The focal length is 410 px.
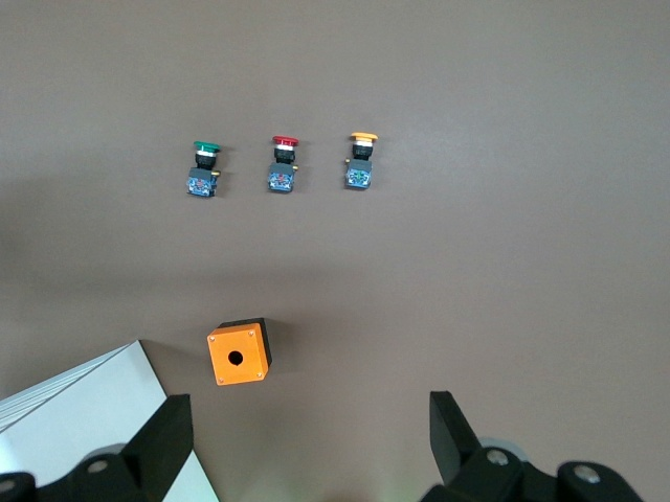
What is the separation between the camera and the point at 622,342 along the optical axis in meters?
0.62

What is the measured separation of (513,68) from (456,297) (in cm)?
34.5

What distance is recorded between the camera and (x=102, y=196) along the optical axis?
24.73 inches

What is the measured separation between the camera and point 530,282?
0.62 meters

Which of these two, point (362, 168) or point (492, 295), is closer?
point (362, 168)

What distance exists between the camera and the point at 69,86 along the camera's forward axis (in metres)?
0.61

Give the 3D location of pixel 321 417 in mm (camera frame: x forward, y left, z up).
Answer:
(664, 25, -272)

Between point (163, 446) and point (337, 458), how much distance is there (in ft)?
2.03

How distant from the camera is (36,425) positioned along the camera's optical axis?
41.7 cm

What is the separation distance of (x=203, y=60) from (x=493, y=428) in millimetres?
730

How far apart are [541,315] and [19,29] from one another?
0.90 m

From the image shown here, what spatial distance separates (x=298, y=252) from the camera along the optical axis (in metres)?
0.63

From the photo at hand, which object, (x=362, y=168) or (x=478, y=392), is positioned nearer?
(x=362, y=168)

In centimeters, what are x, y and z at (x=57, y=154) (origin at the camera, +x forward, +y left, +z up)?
(62.2, 43.4, 15.3)

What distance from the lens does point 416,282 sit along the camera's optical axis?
2.056 ft

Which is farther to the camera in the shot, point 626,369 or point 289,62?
point 626,369

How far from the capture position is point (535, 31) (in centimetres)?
56.9
